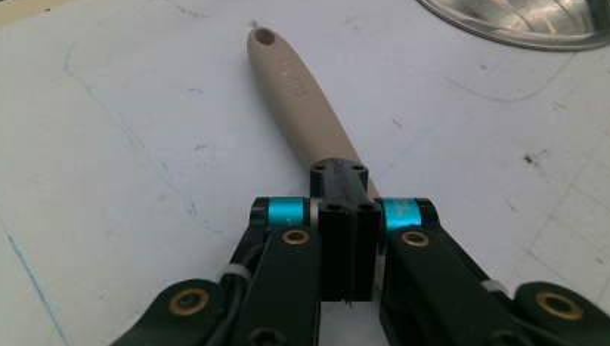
[request] Quick one: depth of the surface at column 197, row 247?
A) 6cm
B) 11cm
C) 22cm
[reply] B
[request] I'm trying to figure out how much farther back the surface at column 297, row 17 is than the surface at column 377, row 315. Any idea?
A) 9cm
B) 13cm
C) 19cm
D) 29cm
[reply] A
[request] Give me the range from the camera to the surface at column 158, row 144.
A) 8cm
B) 14cm
[reply] B
[request] What depth would a depth sensor at the camera report for the surface at column 297, row 73?
A) 30cm
B) 14cm
[reply] B
[request] Looking at this photo, is the surface at column 77, row 272 farther from the camera than the surface at column 16, row 46?
A) Yes
B) No
[reply] B
[request] What is the distance between the surface at column 197, row 247 and the surface at column 297, row 17, measured point to point?
A) 3cm
B) 7cm
C) 2cm
D) 14cm
[reply] D
